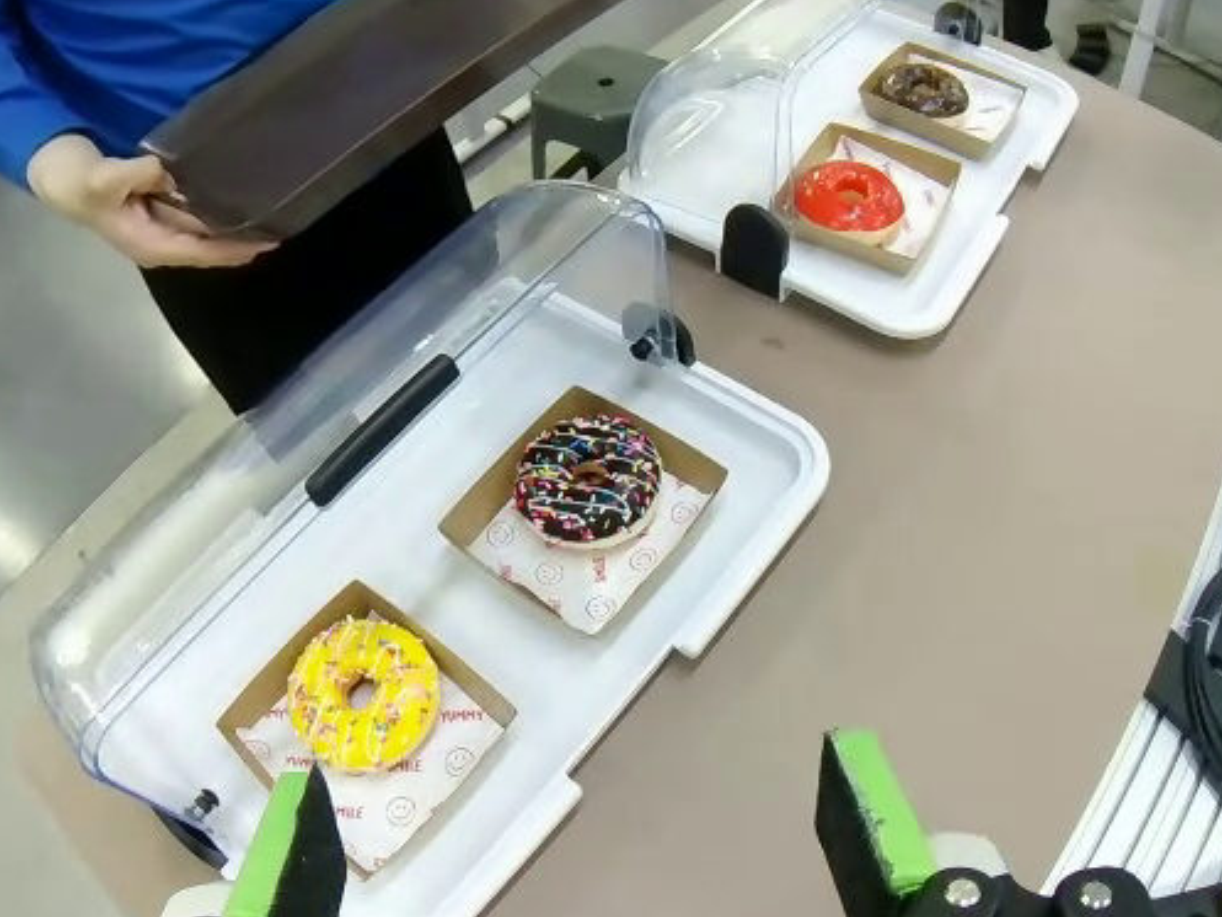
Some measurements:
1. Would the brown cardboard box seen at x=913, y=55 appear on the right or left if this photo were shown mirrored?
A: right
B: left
B
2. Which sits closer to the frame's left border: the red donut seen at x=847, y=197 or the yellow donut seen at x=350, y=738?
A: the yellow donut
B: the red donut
A
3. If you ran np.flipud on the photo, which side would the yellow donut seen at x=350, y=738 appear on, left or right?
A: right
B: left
B
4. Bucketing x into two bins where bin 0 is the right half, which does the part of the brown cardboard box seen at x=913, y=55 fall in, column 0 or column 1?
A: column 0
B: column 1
A
